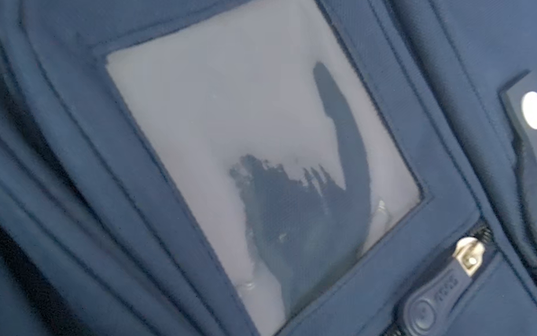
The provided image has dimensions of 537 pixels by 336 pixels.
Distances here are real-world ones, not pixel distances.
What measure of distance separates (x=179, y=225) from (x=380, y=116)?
0.241 ft

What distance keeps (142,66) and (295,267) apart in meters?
0.062

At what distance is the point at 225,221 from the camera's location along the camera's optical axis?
98 millimetres

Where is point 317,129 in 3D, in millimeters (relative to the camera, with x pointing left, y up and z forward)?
(-14, 10, 116)

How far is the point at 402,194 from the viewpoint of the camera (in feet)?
0.403

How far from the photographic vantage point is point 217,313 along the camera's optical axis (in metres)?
0.088

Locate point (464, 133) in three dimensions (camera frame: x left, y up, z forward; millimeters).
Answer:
(-68, 11, 137)

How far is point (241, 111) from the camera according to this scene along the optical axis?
107 mm

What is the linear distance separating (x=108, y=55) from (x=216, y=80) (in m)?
0.027

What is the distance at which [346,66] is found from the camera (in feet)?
0.415

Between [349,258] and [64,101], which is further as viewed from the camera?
[349,258]

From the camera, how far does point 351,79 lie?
12.6cm

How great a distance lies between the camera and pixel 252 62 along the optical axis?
11.2 centimetres

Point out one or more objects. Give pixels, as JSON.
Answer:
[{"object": "clear window pocket", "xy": [261, 155]}]

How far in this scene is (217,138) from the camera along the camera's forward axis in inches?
4.02

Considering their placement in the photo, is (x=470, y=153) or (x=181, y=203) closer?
(x=181, y=203)

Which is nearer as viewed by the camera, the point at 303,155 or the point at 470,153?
the point at 303,155

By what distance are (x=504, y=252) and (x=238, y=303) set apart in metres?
0.096
